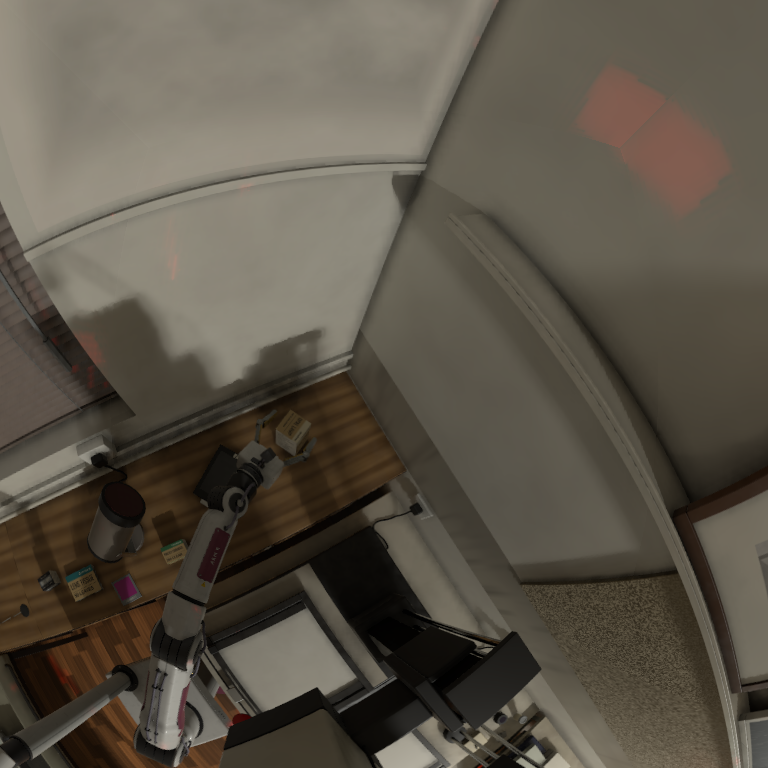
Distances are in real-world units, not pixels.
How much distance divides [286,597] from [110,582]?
0.527 meters

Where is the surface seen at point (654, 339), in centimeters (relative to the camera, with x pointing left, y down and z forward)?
(-33.1, -5.4, 33.6)

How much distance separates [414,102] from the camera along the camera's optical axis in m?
0.387

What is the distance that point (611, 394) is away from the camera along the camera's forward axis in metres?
0.370

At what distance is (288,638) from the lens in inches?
31.99

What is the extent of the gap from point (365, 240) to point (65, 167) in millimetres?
536

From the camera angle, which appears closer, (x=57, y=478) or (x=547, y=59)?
(x=547, y=59)

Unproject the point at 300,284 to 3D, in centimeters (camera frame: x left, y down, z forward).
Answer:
(16.5, -19.6, 65.7)

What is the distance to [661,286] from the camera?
30.5 cm

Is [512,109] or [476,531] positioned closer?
[512,109]

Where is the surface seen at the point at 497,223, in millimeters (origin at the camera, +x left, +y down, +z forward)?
(-171, -242, 470)

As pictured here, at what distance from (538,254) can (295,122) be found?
0.371m

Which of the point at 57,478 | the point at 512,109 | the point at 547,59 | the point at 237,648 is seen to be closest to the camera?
the point at 547,59

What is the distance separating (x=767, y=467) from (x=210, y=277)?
80.9cm

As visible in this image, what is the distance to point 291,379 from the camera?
0.964m

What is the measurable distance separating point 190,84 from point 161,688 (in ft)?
3.165

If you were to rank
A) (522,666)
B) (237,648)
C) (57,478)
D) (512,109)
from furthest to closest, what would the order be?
(237,648) > (57,478) > (522,666) > (512,109)

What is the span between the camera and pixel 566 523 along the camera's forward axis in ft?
1.845

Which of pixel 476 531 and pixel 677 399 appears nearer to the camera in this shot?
pixel 677 399

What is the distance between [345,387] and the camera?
3.675ft

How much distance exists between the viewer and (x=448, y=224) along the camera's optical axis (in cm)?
44.5

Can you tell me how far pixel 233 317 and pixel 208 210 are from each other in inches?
10.15

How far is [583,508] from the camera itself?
51.7cm
